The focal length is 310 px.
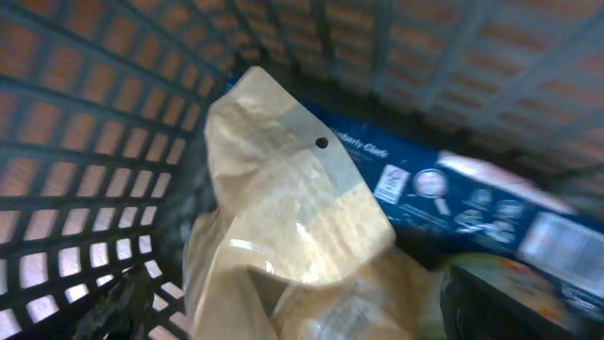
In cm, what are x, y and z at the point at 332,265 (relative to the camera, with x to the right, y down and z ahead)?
(2.2, 6.3, 19.8)

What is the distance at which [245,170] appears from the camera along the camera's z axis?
0.660 feet

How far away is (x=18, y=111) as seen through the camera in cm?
17.2

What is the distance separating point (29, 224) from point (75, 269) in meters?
0.052

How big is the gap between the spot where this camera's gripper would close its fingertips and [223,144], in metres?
0.133

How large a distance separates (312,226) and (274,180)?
0.126 feet

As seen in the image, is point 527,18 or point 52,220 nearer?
point 527,18

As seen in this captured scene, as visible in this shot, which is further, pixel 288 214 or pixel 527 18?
pixel 288 214

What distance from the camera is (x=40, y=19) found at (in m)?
0.162

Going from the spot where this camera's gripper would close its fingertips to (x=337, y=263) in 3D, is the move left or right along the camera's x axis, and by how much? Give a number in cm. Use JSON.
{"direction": "right", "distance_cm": 2.5}

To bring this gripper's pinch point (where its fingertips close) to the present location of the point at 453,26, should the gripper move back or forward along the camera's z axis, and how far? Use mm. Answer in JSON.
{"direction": "forward", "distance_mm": 46}

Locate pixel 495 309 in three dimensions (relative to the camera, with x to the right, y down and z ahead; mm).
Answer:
(43, 31, 67)

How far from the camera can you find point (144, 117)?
0.247 m

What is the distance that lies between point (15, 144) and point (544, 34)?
273 millimetres

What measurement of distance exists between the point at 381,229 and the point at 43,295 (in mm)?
238

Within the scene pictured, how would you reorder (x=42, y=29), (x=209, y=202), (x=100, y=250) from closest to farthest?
(x=42, y=29)
(x=100, y=250)
(x=209, y=202)

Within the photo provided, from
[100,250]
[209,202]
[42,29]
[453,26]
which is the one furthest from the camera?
[209,202]

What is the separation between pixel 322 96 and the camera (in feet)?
0.892

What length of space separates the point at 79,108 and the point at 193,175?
126 millimetres

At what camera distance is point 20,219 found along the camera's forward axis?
195 mm

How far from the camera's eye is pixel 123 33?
0.201 metres

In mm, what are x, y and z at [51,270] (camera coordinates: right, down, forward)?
(-177, 73, 217)

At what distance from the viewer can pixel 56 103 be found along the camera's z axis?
18.6 cm

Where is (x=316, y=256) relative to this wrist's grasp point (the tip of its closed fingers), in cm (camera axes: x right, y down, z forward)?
(1.1, 2.1, 10.2)

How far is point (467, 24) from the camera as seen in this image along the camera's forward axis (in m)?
0.136

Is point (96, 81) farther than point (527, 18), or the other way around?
point (96, 81)

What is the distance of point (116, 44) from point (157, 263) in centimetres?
20.4
